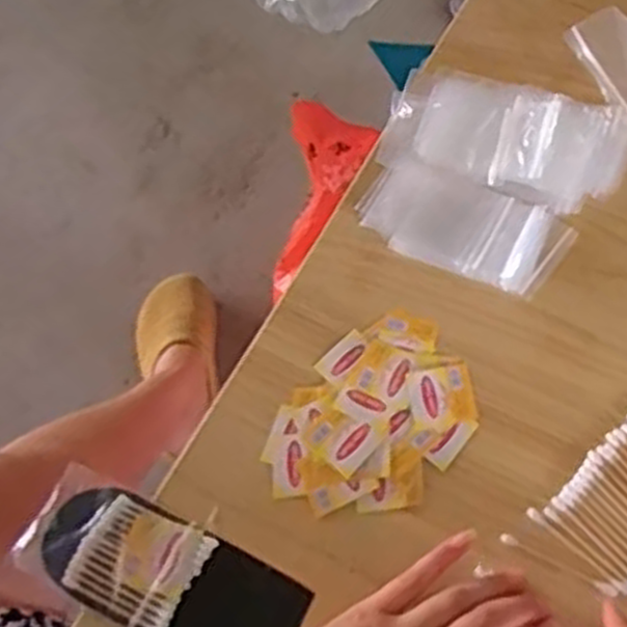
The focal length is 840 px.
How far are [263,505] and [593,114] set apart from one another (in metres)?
0.369

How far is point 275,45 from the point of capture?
1.361 meters

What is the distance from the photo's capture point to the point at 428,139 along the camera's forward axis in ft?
2.106

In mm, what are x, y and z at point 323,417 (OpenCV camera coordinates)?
(10, 67, 586)

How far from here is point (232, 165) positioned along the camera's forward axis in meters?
1.295

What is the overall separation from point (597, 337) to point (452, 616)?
0.686 feet

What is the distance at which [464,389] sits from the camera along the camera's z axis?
57.7 cm

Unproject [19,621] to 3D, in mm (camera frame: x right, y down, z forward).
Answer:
(-182, 191, 626)

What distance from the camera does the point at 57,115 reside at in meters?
1.319

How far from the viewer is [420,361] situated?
0.590 meters

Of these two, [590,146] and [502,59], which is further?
[502,59]

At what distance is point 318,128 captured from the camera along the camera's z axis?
996 millimetres

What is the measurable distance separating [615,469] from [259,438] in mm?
233

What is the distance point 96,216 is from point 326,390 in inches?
30.32

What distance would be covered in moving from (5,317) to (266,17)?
0.609 m

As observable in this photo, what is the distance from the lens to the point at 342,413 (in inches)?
23.01

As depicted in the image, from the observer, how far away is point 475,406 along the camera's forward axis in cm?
57.1

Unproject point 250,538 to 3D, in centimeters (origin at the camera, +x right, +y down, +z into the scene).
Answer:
(-3.4, 13.4, 56.3)

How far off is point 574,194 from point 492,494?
0.224 metres

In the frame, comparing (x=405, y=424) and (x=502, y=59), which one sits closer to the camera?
(x=405, y=424)
